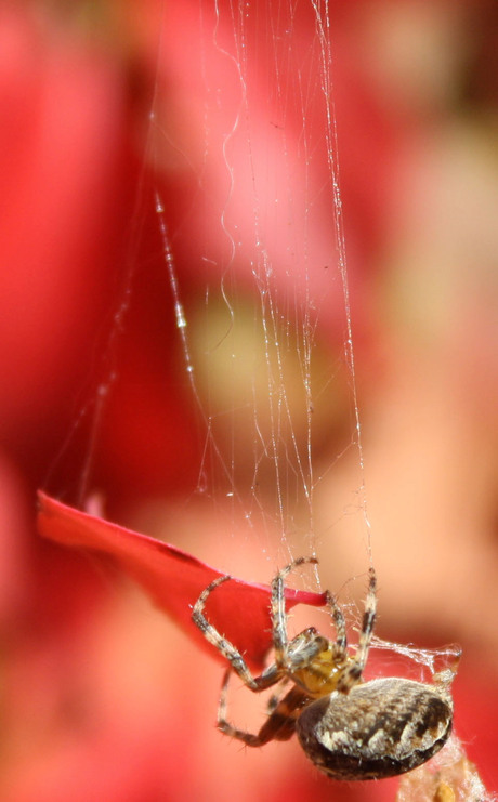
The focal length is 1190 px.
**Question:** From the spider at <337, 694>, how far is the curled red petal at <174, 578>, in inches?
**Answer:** 0.6in.

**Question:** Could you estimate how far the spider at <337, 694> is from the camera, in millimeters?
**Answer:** 73mm.

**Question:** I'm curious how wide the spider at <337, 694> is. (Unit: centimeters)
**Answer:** 1.1cm.

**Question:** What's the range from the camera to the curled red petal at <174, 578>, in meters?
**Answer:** 0.066m.

